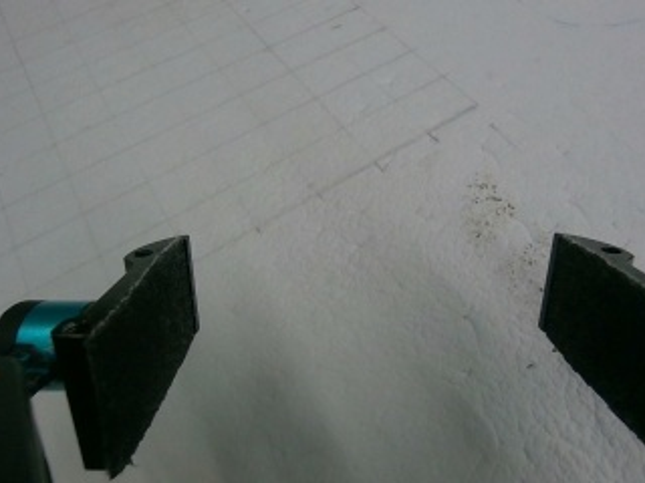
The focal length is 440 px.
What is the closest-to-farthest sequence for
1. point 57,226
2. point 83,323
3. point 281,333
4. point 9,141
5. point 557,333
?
point 83,323
point 557,333
point 281,333
point 57,226
point 9,141

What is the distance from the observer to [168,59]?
0.624 feet

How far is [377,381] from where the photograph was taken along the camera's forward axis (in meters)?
0.117

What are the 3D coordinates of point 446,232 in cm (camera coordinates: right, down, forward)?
(3.9, -0.3, 13.8)

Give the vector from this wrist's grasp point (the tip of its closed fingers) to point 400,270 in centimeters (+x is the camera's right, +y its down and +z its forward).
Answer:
(1.5, 0.2, 2.0)

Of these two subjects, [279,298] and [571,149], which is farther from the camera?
[571,149]

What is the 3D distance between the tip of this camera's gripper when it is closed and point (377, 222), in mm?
33

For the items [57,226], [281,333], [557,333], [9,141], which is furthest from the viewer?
[9,141]

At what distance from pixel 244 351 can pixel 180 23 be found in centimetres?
16.1

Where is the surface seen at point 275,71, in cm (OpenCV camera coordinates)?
(-2.0, -7.1, 18.1)

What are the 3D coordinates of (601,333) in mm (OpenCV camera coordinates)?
(51, 17, 80)

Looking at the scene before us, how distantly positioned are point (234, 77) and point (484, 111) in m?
0.101

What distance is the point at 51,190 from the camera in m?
0.157

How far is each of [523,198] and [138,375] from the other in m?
0.124

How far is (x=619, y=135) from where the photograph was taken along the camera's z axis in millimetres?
154

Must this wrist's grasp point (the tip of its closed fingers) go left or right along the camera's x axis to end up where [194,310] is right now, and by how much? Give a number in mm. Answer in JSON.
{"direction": "left", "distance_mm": 41}

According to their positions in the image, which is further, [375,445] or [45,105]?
[45,105]

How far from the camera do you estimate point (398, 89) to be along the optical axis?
17.2cm

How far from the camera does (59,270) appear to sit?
0.459 ft

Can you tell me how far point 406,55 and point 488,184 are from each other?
71mm

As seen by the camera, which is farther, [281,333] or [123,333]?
[281,333]

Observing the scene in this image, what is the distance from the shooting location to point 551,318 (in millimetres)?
101

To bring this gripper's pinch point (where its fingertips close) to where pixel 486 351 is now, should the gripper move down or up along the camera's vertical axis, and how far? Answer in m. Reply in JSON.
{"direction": "down", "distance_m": 0.023}

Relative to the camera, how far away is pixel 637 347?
0.237 feet

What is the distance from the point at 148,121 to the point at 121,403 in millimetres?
132

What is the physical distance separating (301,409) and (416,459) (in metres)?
0.031

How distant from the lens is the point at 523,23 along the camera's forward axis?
0.188m
